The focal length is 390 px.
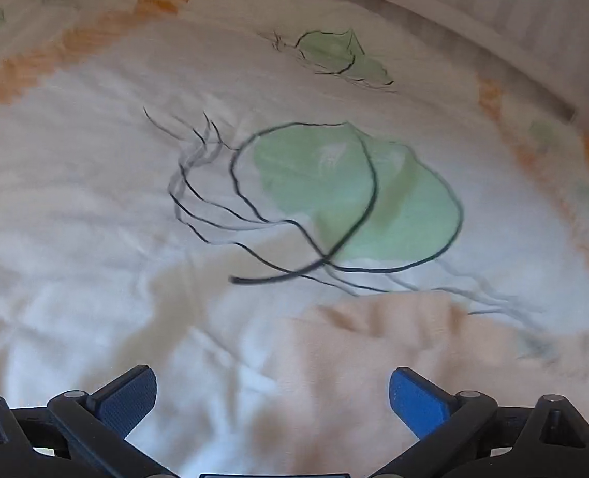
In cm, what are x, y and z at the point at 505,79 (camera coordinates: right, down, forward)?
(67.5, -53.0, 103.1)

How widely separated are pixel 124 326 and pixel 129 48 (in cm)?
48.4

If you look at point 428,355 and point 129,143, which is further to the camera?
point 129,143

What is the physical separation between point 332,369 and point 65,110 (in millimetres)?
346

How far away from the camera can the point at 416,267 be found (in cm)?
29.3

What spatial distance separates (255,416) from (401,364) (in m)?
0.088

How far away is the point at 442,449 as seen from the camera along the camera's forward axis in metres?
0.067

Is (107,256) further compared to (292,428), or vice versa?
(107,256)

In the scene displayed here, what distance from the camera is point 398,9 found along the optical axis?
92.5 centimetres

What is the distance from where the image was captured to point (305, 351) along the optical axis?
19.1 cm

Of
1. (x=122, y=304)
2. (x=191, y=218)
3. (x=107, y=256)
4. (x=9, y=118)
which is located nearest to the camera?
(x=122, y=304)

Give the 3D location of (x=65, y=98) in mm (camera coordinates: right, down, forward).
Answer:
(-240, -159, 342)

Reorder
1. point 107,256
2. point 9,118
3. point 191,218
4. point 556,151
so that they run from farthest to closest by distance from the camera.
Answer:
point 556,151 > point 9,118 > point 191,218 > point 107,256

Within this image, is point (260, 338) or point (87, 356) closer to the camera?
point (87, 356)

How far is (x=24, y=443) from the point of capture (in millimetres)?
58

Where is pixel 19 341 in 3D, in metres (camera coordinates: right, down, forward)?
(-0.132, 0.046, 0.147)

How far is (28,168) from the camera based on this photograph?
24.7cm

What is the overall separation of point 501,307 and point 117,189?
1.028 ft

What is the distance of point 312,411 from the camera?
168 millimetres

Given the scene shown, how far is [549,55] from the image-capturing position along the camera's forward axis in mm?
960

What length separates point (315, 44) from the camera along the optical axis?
771mm

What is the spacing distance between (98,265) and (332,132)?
0.331 m

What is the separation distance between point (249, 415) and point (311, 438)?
31 mm
